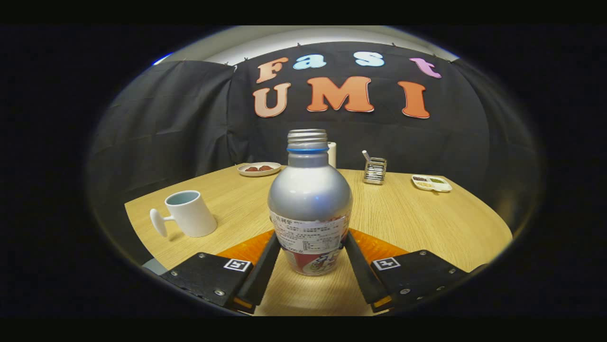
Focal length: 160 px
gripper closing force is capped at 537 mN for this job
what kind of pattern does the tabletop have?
it has a light wood grain pattern.
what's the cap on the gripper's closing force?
the closing force is capped at 537 mN.
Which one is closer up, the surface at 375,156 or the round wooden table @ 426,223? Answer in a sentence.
Measured from the camera, the closer of the surface at 375,156 and the round wooden table @ 426,223 is the round wooden table @ 426,223.
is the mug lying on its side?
no, it's upright
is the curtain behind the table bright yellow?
no, it's black
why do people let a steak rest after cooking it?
resting helps the meat hold on to its juices when you cut it.
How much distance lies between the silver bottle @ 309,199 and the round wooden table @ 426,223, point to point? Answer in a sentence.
In the real scene, the silver bottle @ 309,199 and the round wooden table @ 426,223 are separated by 0.298 metres, point to point.
